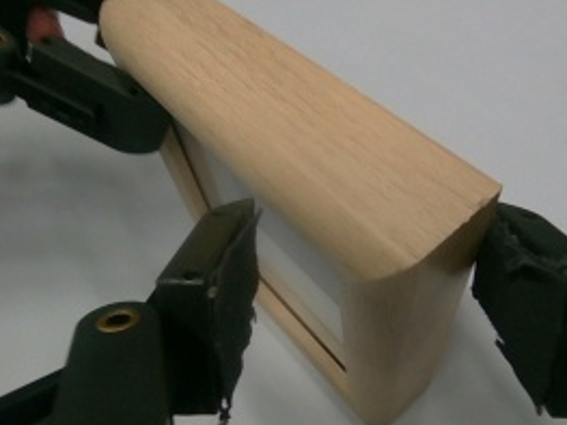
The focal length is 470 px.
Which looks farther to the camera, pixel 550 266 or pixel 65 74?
pixel 65 74

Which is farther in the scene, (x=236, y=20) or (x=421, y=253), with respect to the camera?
(x=236, y=20)

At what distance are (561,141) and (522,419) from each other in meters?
0.16

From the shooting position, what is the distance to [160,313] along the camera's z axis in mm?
72

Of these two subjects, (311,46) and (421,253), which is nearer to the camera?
(421,253)

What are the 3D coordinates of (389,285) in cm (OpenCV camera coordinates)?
(1.6, 1.1, 7.1)

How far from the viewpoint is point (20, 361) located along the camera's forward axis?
7.90 inches

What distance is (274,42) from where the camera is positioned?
0.12m

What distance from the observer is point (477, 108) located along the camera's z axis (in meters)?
0.28

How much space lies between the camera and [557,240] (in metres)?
0.08

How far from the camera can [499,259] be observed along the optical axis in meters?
0.08

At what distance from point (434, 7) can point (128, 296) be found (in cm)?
30.7

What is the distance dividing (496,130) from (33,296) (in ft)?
0.84

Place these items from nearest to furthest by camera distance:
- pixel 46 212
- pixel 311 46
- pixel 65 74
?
pixel 65 74
pixel 46 212
pixel 311 46

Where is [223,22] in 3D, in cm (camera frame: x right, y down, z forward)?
(-1.7, -5.4, 13.4)

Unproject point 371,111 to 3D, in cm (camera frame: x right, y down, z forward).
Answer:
(1.7, -1.9, 8.8)

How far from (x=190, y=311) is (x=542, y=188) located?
0.22 metres

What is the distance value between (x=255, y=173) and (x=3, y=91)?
0.282ft

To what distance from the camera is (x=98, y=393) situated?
0.184 feet

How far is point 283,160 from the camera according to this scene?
8.6 centimetres

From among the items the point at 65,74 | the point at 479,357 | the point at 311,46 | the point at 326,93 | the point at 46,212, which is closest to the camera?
the point at 326,93

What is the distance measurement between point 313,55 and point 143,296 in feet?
0.66

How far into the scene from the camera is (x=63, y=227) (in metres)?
0.24
